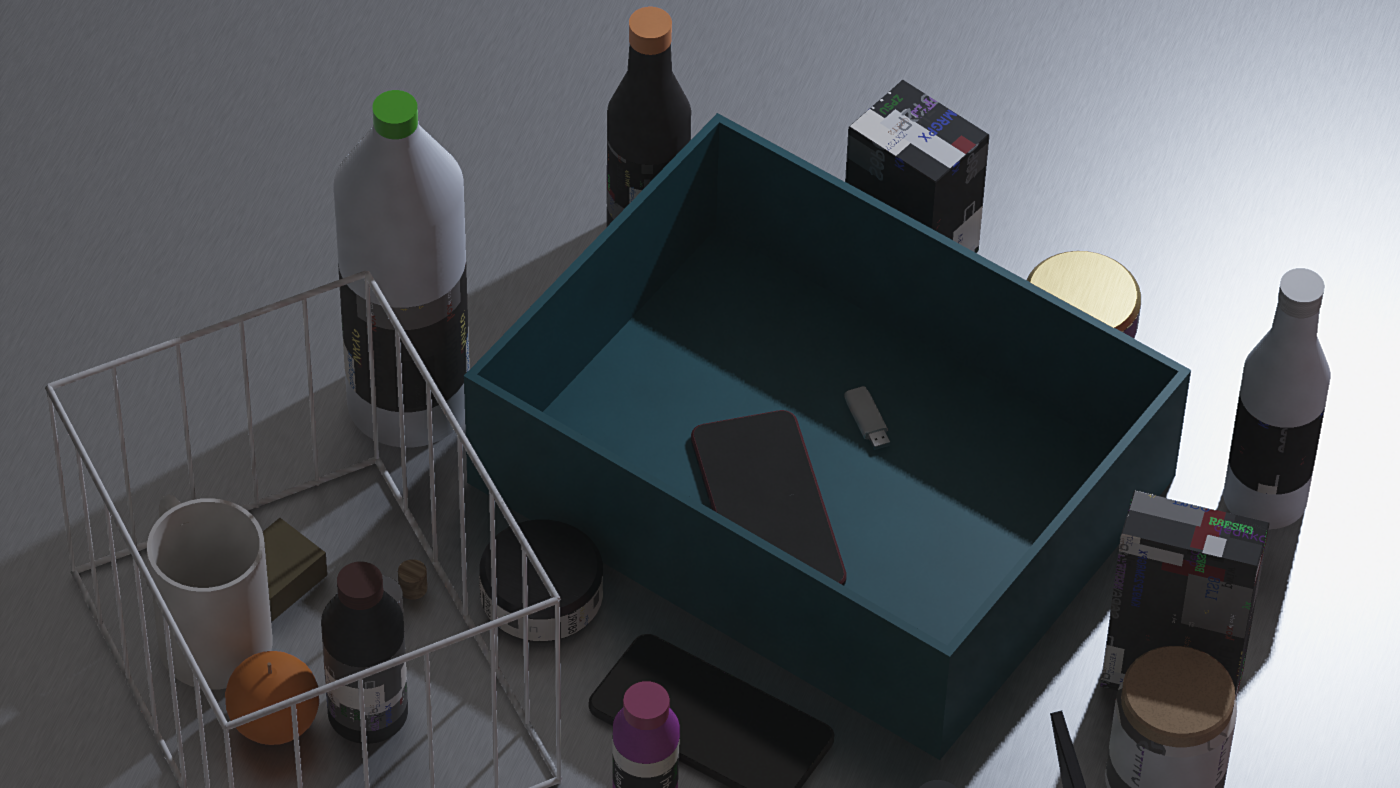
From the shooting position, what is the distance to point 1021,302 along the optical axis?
135.56 inches

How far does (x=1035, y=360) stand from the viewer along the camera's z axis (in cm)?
347.9

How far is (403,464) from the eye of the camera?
3.402 metres

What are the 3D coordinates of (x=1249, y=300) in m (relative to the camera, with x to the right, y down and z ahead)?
(0.400, -0.068, 3.582)

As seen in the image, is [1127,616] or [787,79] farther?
[787,79]

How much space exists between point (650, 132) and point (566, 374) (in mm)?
183

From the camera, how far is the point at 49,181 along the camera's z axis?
3634mm

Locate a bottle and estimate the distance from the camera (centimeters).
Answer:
[1280, 409], 334.8 centimeters

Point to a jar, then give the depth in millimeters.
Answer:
(1172, 722), 3214 millimeters

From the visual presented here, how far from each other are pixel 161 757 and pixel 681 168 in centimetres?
56.7

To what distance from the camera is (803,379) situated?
3525 millimetres

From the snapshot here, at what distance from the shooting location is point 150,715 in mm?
3331

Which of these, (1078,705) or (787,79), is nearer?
(1078,705)

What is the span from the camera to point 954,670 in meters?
3.255

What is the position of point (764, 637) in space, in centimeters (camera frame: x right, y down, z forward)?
(4.4, 16.6, 335.8)

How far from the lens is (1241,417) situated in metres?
3.385

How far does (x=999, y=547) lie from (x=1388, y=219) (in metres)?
0.430

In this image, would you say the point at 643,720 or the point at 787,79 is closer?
the point at 643,720

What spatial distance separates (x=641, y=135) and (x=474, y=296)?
189 mm
